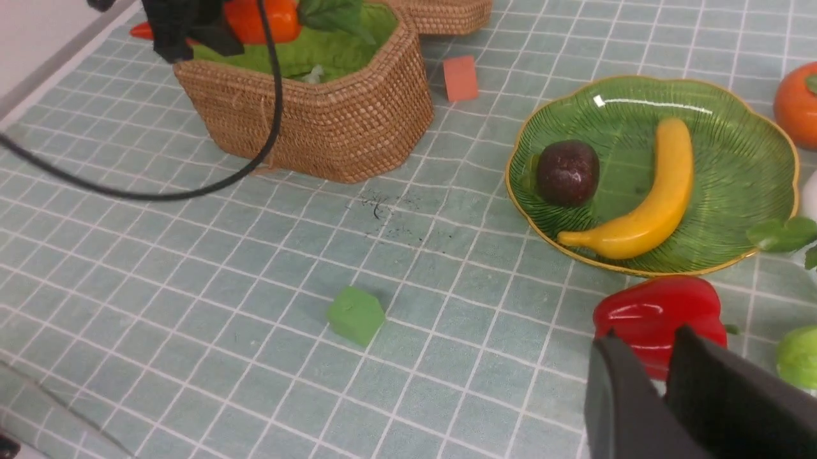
- Hey, how wide's the green block at (x=356, y=313) (centimeters)?
- approximately 4.9 centimetres
- Report the depth value at the pepper at (x=657, y=312). Answer in centimeters.
- approximately 41.4 centimetres
- What distance separates the green block at (x=356, y=313) from the camera (centimeters)?
- approximately 49.8 centimetres
